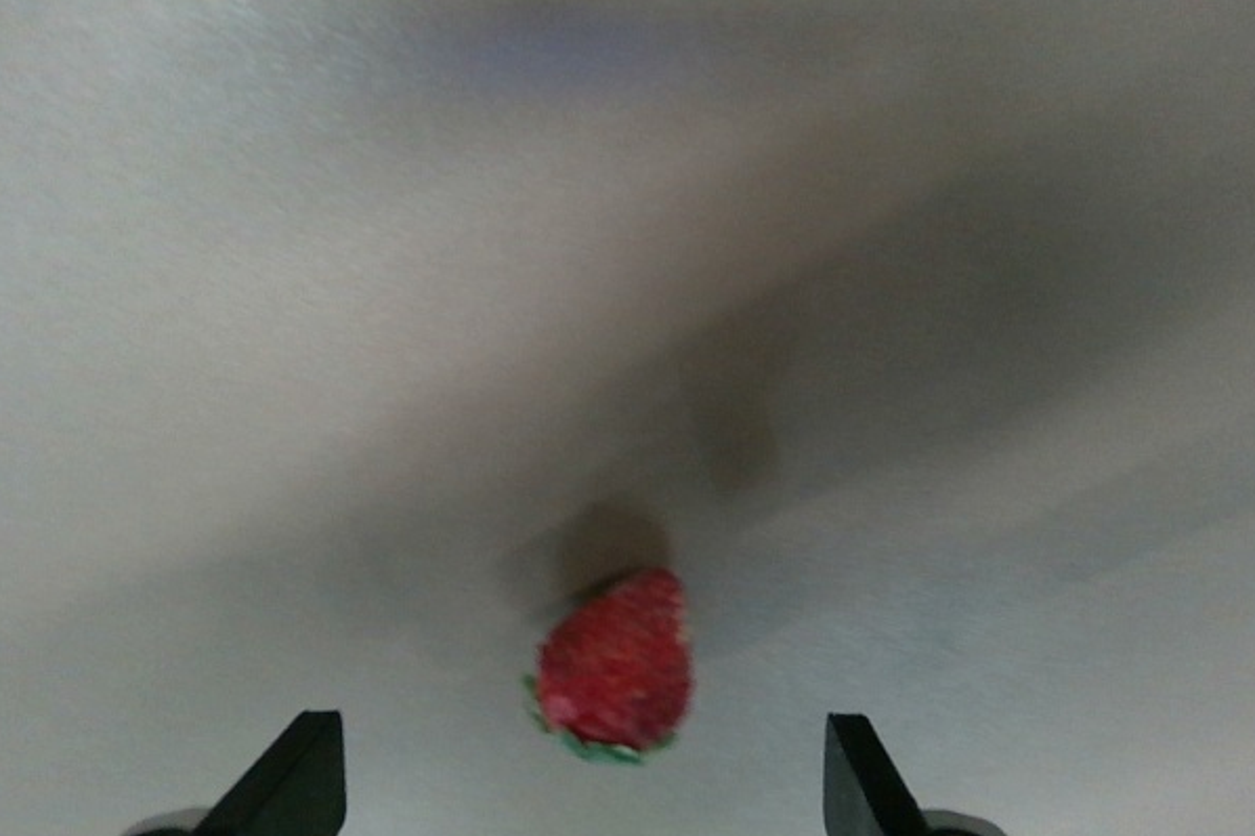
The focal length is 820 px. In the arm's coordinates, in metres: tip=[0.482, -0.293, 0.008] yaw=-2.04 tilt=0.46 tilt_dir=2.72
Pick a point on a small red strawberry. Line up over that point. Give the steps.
Small red strawberry: pixel (611, 687)
Where the gripper would land: (588, 672)
Error right in the picture ≈ 0.006 m
Error up in the picture ≈ 0.020 m
Picture right, in the arm's axes = (cos(yaw), sin(yaw)) = (cos(-2.04), sin(-2.04)) = (-0.452, -0.892)
Picture up, in the arm's axes = (-sin(yaw), cos(yaw)) = (0.892, -0.452)
Move = error right × picture right + error up × picture up = 0.006 × (-0.452, -0.892) + 0.020 × (0.892, -0.452) = (0.015, -0.014) m
Goal = tip + move = (0.482, -0.293) + (0.015, -0.014) = (0.497, -0.307) m
Length of the move = √(0.015² + (-0.014)²) = 0.021 m
Lined up already (within 0.02 m)? 0.021 ≥ 0.02, so no
